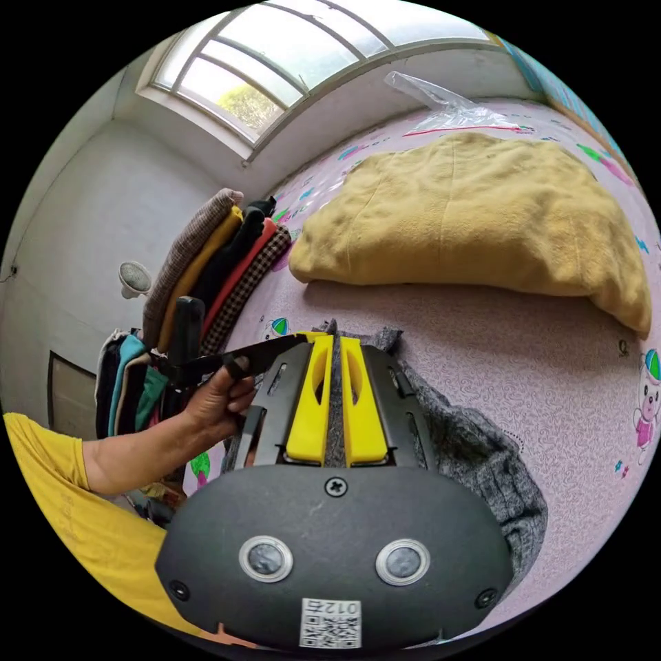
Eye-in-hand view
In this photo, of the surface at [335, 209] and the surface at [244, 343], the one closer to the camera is the surface at [335, 209].
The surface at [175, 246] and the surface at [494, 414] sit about 0.796 metres from each other.
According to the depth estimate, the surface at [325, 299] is 0.383 metres from the camera.
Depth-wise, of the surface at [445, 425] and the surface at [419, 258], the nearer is the surface at [445, 425].
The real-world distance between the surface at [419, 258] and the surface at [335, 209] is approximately 0.230 metres.
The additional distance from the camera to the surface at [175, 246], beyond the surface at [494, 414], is 0.291 metres.
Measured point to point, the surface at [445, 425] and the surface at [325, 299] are 0.304 metres apart.
